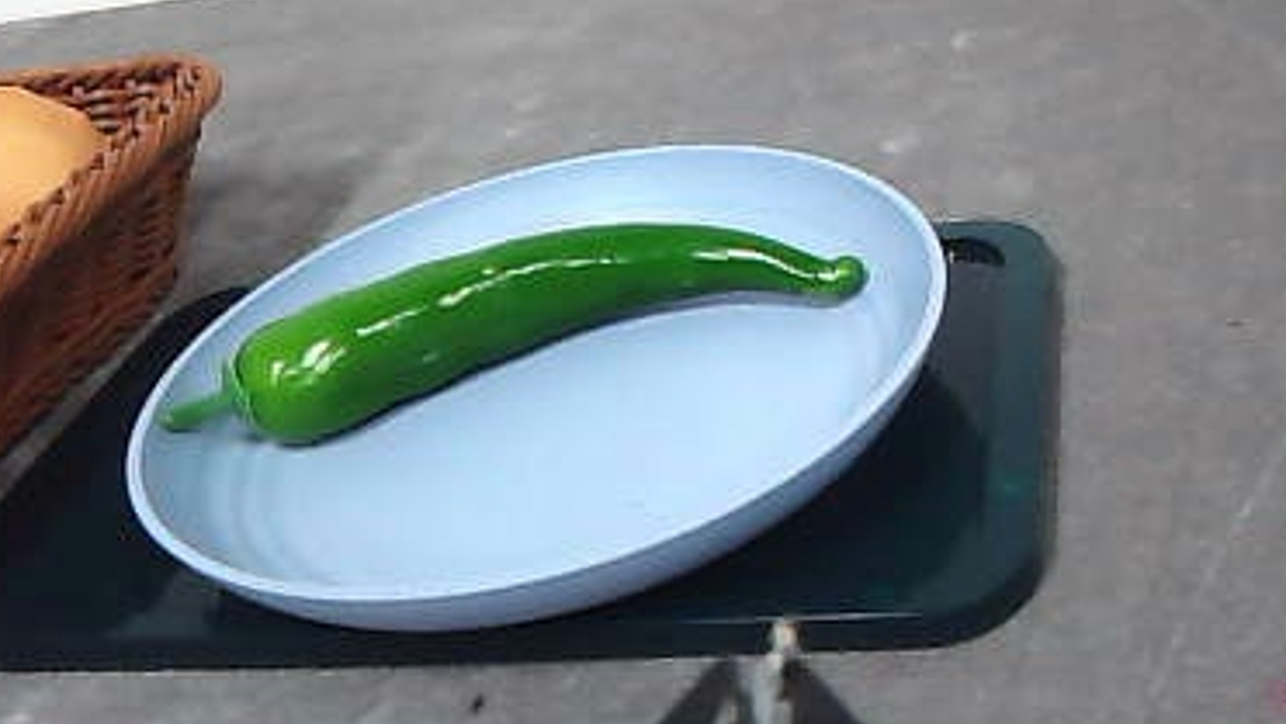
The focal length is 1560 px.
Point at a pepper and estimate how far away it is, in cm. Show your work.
Location: (407, 334)
Endpoints: (170, 405), (776, 241)
Size in the image = √((776 - 170)² + (405 - 241)²) = 628 px
Actual size ≈ 16.0 cm
Depth = focal length × actual size / size in the image = 1560 × 16.0 / 628 = 39.7 cm
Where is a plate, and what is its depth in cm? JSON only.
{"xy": [594, 469], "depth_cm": 37.4}
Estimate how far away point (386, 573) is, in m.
0.354
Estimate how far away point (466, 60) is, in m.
0.653
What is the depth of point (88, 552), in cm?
38.8
